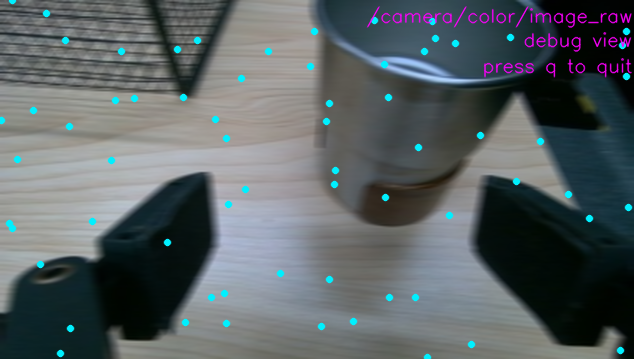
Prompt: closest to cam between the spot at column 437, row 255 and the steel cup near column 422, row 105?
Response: the steel cup near column 422, row 105

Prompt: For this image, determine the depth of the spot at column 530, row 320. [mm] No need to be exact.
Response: 132 millimeters

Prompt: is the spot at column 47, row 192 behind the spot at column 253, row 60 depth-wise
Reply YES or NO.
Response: NO

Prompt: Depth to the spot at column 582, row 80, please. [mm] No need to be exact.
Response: 1282 millimeters

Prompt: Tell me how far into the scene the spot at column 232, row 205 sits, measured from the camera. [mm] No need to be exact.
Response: 158 millimeters

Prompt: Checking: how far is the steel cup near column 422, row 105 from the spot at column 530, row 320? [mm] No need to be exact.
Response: 105 millimeters

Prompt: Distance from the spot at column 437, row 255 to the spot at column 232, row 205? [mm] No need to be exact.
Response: 99 millimeters

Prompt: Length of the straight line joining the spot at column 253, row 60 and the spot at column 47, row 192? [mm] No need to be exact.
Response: 144 millimeters

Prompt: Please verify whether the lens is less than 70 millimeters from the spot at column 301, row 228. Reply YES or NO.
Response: NO

